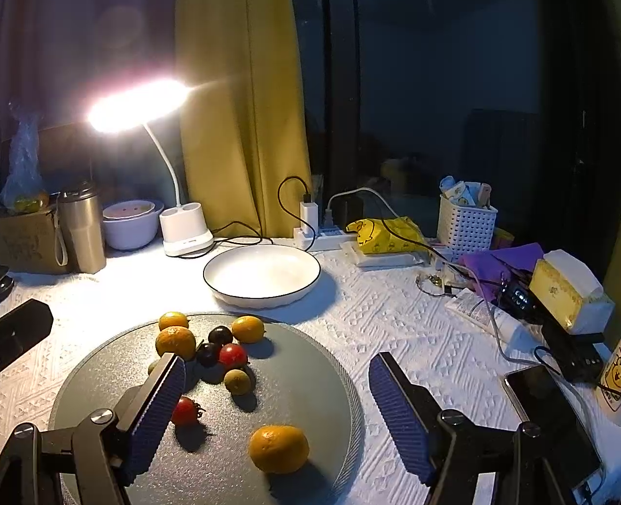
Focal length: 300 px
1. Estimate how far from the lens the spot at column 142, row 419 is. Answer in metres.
0.066
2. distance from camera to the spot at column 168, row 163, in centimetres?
50.8
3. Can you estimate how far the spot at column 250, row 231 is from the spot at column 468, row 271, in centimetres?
45.1
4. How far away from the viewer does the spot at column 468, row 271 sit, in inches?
16.6
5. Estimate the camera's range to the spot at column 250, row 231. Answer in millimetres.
652
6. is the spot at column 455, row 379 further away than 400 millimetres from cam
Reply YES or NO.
NO.
